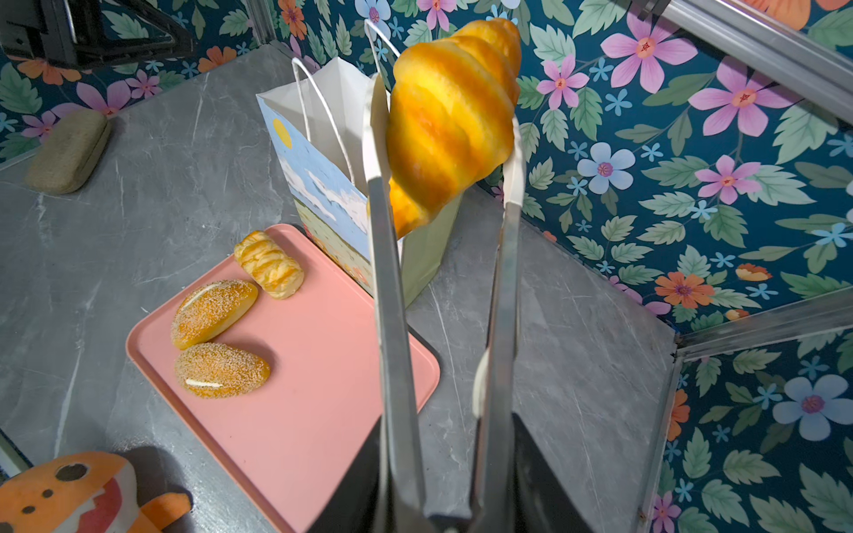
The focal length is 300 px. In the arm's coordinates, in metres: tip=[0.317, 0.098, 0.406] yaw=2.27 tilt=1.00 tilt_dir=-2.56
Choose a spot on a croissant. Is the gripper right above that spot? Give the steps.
Croissant: pixel (454, 95)
Spot straight below the gripper: (443, 428)
Gap right in the image ~ -0.003 m
Gap up in the image ~ 0.104 m
Image right, in the arm's axes = (cos(yaw), sin(yaw)) = (cos(2.27), sin(2.27)) = (-0.644, 0.765)
Image up, in the arm's axes = (-sin(yaw), cos(yaw)) = (-0.765, -0.644)
Move = gap right * image right + gap up * image up = -0.003 * (-0.644, 0.765) + 0.104 * (-0.765, -0.644) = (-0.078, -0.069) m
Target = tip + move = (0.317, 0.098) + (-0.078, -0.069) = (0.239, 0.029) m
Distance to move = sqrt((-0.078)**2 + (-0.069)**2) = 0.104 m
Lined up (within 0.02 m)? 0.104 >= 0.02, so no
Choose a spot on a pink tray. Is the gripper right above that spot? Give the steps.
Pink tray: pixel (285, 435)
Spot straight below the gripper: (443, 428)
Gap right in the image ~ -0.143 m
Gap up in the image ~ 0.004 m
Image right, in the arm's axes = (cos(yaw), sin(yaw)) = (cos(2.27), sin(2.27)) = (-0.644, 0.765)
Image up, in the arm's axes = (-sin(yaw), cos(yaw)) = (-0.765, -0.644)
Move = gap right * image right + gap up * image up = -0.143 * (-0.644, 0.765) + 0.004 * (-0.765, -0.644) = (0.089, -0.112) m
Target = tip + move = (0.317, 0.098) + (0.089, -0.112) = (0.406, -0.014) m
Distance to move = sqrt(0.089**2 + (-0.112)**2) = 0.143 m
Lined up (within 0.02 m)? 0.143 >= 0.02, so no
